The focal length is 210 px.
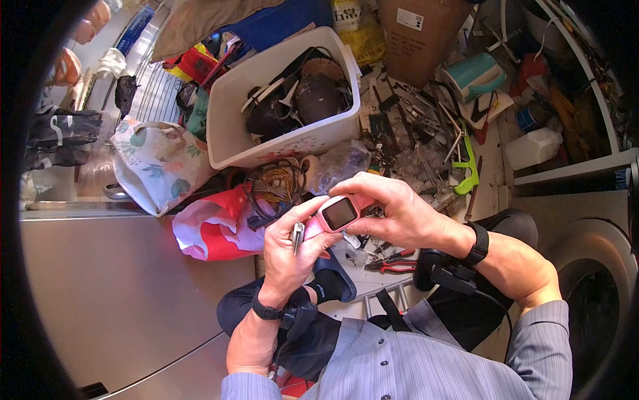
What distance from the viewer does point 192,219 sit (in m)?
0.503

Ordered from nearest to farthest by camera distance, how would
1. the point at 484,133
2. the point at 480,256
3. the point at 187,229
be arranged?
1. the point at 480,256
2. the point at 187,229
3. the point at 484,133

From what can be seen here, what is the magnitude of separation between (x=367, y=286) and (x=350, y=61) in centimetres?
78.6

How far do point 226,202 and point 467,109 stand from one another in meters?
0.910

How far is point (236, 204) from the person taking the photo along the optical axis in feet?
1.705

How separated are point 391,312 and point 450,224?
0.984 feet

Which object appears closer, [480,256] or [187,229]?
[480,256]

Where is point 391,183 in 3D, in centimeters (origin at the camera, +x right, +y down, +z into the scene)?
(6.6, -2.6, 22.5)

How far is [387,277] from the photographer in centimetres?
75.1

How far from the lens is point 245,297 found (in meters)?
0.350

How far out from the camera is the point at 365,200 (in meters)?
0.264

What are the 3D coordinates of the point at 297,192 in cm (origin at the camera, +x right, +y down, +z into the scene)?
(-12.1, -4.9, 68.5)

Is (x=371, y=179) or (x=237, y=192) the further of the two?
(x=237, y=192)

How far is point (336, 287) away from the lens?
2.353ft

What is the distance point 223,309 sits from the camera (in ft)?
1.133

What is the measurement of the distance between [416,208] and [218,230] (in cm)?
52.8

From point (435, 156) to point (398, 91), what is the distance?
1.086 feet

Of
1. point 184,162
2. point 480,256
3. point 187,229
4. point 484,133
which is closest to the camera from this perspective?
point 480,256

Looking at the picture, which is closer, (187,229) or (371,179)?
(371,179)

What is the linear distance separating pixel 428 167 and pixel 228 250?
71.1 centimetres

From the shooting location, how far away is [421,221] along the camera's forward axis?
222mm

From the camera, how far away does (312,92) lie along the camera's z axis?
0.634m

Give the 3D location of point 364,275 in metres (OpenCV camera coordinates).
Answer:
(0.123, 0.269, 0.773)
